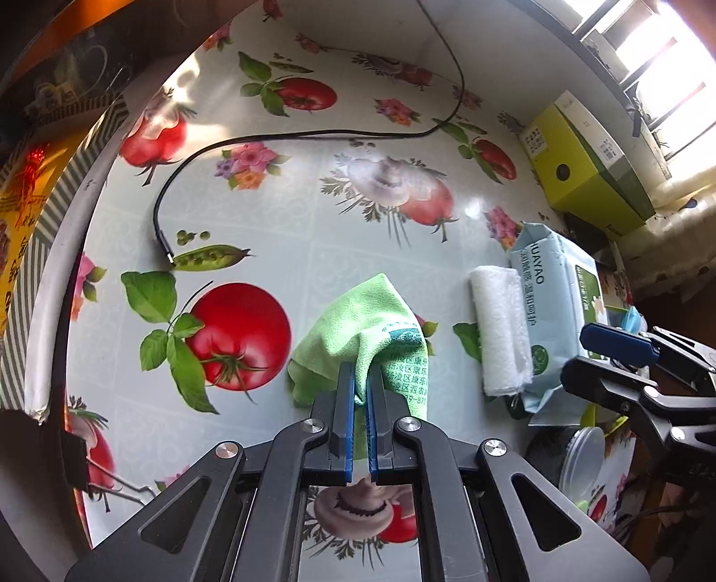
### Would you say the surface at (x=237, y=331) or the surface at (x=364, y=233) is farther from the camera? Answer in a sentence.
Between the surface at (x=237, y=331) and the surface at (x=364, y=233), the one lying at greater depth is the surface at (x=364, y=233).

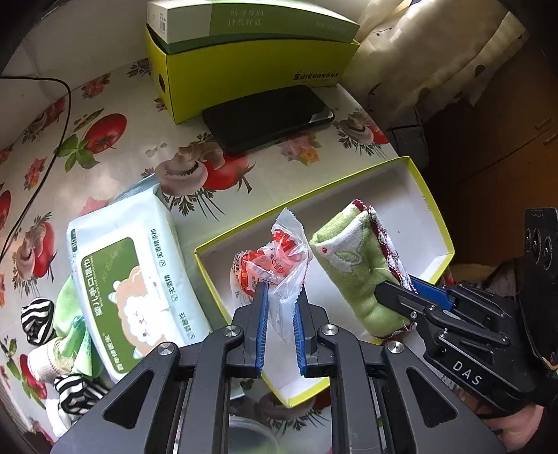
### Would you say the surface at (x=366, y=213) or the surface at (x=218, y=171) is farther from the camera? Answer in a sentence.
Between the surface at (x=366, y=213) and the surface at (x=218, y=171), the one lying at greater depth is the surface at (x=218, y=171).

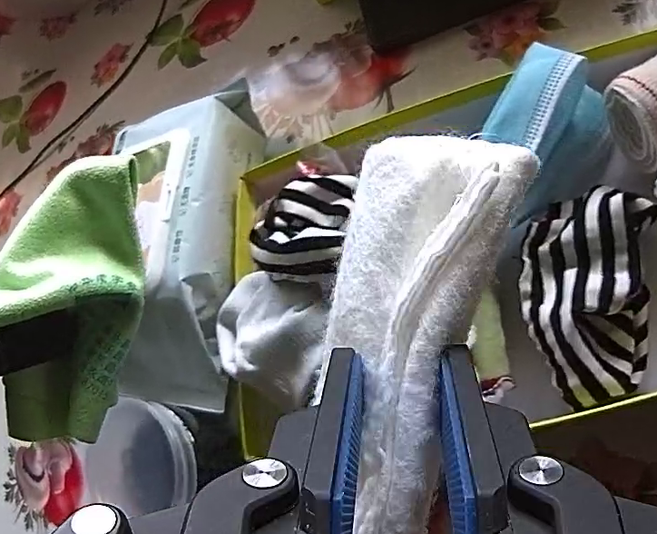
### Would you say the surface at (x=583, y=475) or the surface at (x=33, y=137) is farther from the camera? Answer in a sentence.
Between the surface at (x=583, y=475) and the surface at (x=33, y=137), the one lying at greater depth is the surface at (x=33, y=137).

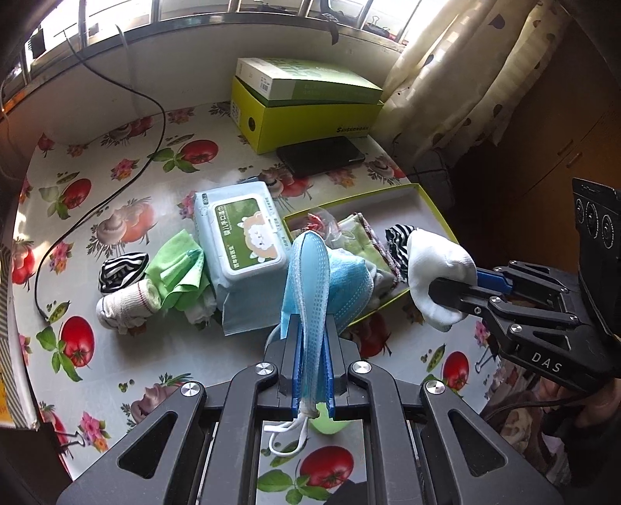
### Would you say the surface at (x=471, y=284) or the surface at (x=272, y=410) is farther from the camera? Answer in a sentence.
Between the surface at (x=471, y=284) and the surface at (x=272, y=410), the one lying at greater depth is the surface at (x=471, y=284).

